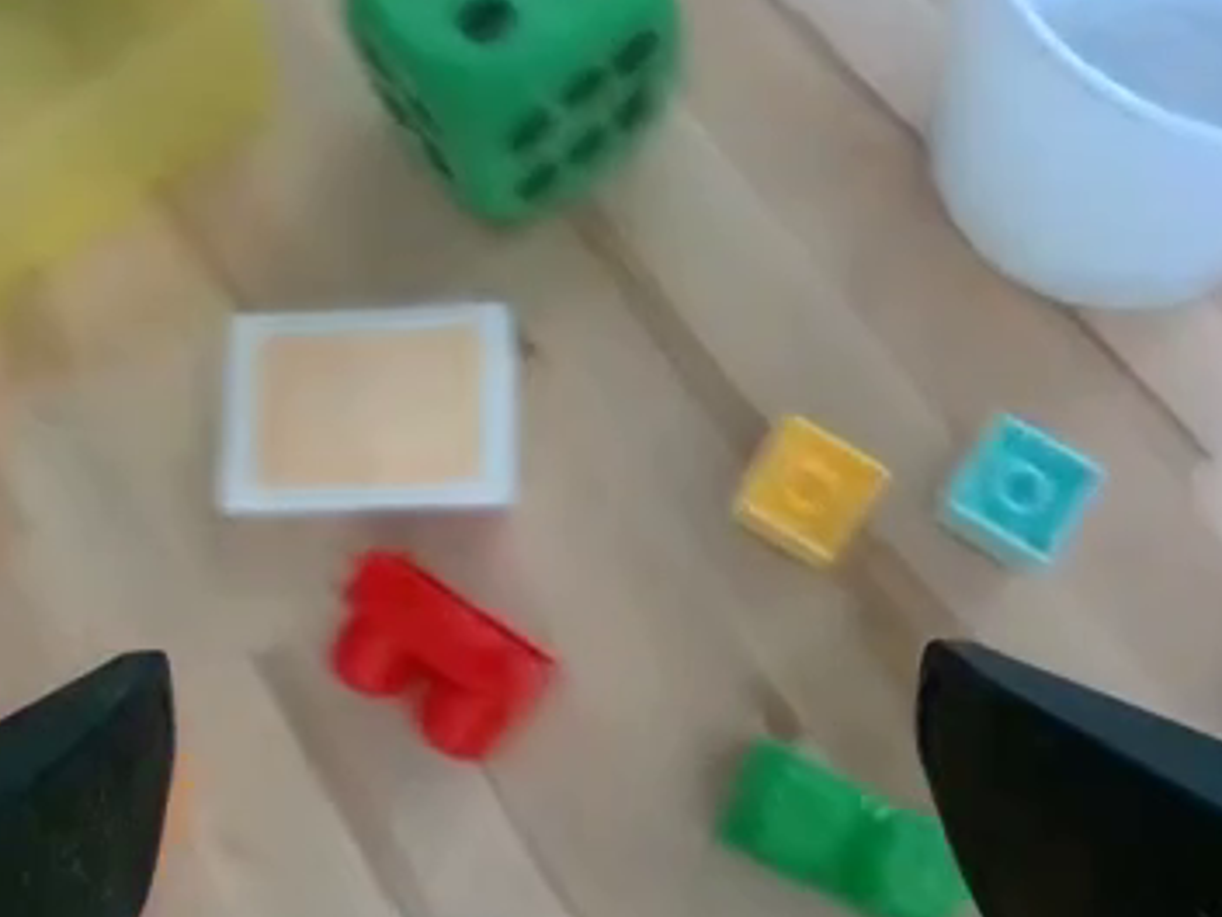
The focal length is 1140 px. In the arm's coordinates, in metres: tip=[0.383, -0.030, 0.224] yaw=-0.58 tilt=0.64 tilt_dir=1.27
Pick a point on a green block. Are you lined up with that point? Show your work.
Green block: pixel (855, 849)
Spot straight below the gripper: (662, 775)
Error right in the picture ≈ 0.050 m
Error up in the picture ≈ -0.020 m
Picture right, in the arm's axes = (cos(yaw), sin(yaw)) = (cos(-0.58), sin(-0.58)) = (0.836, -0.548)
Picture up, in the arm's axes = (-sin(yaw), cos(yaw)) = (0.548, 0.836)
Move = error right × picture right + error up × picture up = 0.050 × (0.836, -0.548) + (-0.020) × (0.548, 0.836) = (0.031, -0.044) m
Target = tip + move = (0.383, -0.030) + (0.031, -0.044) = (0.414, -0.074) m
Length of the move = √(0.031² + (-0.044)²) = 0.054 m
Lined up (within 0.02 m)? 0.054 ≥ 0.02, so no
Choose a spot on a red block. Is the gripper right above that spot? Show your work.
Red block: pixel (421, 647)
Spot straight below the gripper: (662, 775)
Error right in the picture ≈ -0.066 m
Error up in the picture ≈ 0.035 m
Picture right, in the arm's axes = (cos(yaw), sin(yaw)) = (cos(-0.58), sin(-0.58)) = (0.836, -0.548)
Picture up, in the arm's axes = (-sin(yaw), cos(yaw)) = (0.548, 0.836)
Move = error right × picture right + error up × picture up = -0.066 × (0.836, -0.548) + 0.035 × (0.548, 0.836) = (-0.036, 0.065) m
Target = tip + move = (0.383, -0.030) + (-0.036, 0.065) = (0.347, 0.035) m
Length of the move = √((-0.036)² + 0.065²) = 0.074 m
Lined up (within 0.02 m)? 0.074 ≥ 0.02, so no
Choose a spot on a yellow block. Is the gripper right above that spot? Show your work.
Yellow block: pixel (814, 477)
Spot straight below the gripper: (662, 775)
Error right in the picture ≈ 0.046 m
Error up in the picture ≈ 0.083 m
Picture right, in the arm's axes = (cos(yaw), sin(yaw)) = (cos(-0.58), sin(-0.58)) = (0.836, -0.548)
Picture up, in the arm's axes = (-sin(yaw), cos(yaw)) = (0.548, 0.836)
Move = error right × picture right + error up × picture up = 0.046 × (0.836, -0.548) + 0.083 × (0.548, 0.836) = (0.084, 0.044) m
Target = tip + move = (0.383, -0.030) + (0.084, 0.044) = (0.467, 0.014) m
Length of the move = √(0.084² + 0.044²) = 0.095 m
Lined up (within 0.02 m)? 0.095 ≥ 0.02, so no
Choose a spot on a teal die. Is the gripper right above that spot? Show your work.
Teal die: pixel (1022, 488)
Spot straight below the gripper: (662, 775)
Error right in the picture ≈ 0.104 m
Error up in the picture ≈ 0.079 m
Picture right, in the arm's axes = (cos(yaw), sin(yaw)) = (cos(-0.58), sin(-0.58)) = (0.836, -0.548)
Picture up, in the arm's axes = (-sin(yaw), cos(yaw)) = (0.548, 0.836)
Move = error right × picture right + error up × picture up = 0.104 × (0.836, -0.548) + 0.079 × (0.548, 0.836) = (0.130, 0.009) m
Target = tip + move = (0.383, -0.030) + (0.130, 0.009) = (0.513, -0.021) m
Length of the move = √(0.130² + 0.009²) = 0.130 m
Lined up (within 0.02 m)? 0.130 ≥ 0.02, so no
